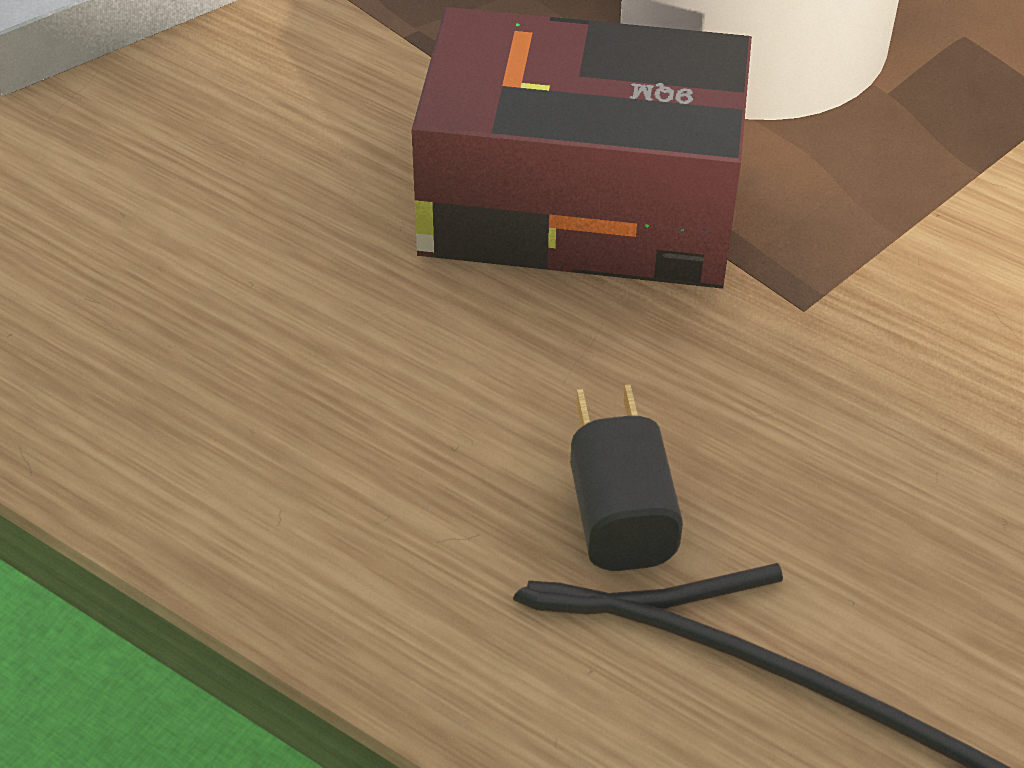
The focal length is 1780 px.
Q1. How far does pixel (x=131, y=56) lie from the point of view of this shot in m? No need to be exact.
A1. The depth is 0.58 meters.

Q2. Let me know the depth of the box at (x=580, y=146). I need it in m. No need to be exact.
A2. Maybe 0.48 meters.

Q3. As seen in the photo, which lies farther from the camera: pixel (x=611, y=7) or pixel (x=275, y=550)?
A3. Farther: pixel (x=611, y=7)

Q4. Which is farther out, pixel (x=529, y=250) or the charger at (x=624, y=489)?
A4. Probably pixel (x=529, y=250).

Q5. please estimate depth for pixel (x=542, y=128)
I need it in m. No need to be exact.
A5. Somewhere near 0.48 meters.

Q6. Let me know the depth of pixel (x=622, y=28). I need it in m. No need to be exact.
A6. 0.51 meters.

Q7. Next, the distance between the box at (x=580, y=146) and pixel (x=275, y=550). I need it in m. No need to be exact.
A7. Around 0.13 meters.

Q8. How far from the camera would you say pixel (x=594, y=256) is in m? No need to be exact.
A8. 0.51 meters.

